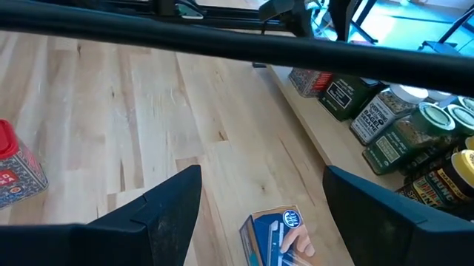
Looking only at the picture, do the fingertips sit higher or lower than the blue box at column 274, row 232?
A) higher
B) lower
A)
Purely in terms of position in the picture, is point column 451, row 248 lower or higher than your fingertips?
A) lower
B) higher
A)
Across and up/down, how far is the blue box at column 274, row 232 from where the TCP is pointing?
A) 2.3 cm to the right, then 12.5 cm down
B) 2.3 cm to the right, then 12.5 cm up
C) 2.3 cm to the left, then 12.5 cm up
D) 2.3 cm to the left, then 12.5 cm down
A)
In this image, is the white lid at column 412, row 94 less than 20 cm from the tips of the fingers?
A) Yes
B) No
B)
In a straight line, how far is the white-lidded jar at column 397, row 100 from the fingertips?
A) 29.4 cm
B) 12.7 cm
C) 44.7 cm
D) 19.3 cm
A)
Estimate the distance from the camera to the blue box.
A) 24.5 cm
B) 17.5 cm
A)
